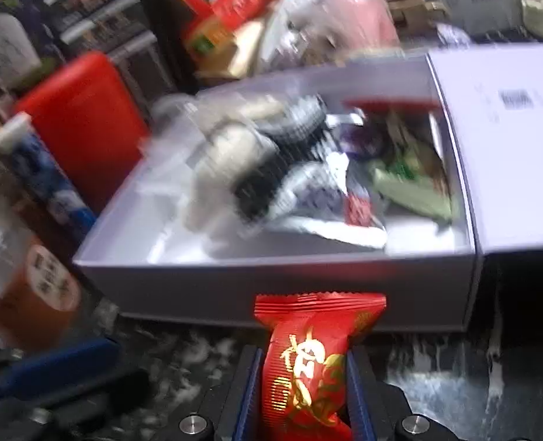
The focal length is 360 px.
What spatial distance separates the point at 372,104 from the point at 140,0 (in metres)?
0.264

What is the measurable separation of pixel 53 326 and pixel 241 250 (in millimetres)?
151

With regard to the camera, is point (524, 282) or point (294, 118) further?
point (294, 118)

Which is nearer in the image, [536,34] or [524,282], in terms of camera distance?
[524,282]

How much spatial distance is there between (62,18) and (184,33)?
0.135 metres

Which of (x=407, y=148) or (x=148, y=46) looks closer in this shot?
(x=407, y=148)

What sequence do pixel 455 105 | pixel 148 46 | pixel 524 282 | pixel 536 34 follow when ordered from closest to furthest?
pixel 524 282 → pixel 455 105 → pixel 148 46 → pixel 536 34

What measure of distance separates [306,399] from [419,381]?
0.074 metres

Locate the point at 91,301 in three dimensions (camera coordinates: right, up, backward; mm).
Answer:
(-149, -62, -264)

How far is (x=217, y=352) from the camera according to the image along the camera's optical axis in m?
0.192

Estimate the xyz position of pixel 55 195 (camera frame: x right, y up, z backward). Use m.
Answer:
(-0.170, 0.023, -0.246)

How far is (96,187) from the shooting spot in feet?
0.924

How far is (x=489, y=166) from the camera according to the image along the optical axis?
14.0 cm

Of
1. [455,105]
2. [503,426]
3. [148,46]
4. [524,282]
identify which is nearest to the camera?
[503,426]

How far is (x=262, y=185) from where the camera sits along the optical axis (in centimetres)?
20.4

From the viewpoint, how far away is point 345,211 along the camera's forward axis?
0.188 metres

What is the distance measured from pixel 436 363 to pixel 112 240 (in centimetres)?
21.6

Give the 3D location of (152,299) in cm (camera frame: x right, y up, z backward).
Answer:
(-7.2, -4.6, -20.5)

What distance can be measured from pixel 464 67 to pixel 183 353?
272mm

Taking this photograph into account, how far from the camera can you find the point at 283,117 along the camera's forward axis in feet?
0.812

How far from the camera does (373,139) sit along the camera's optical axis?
214 mm

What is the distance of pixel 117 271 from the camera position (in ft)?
0.628

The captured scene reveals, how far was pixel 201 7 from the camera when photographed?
31.6 cm
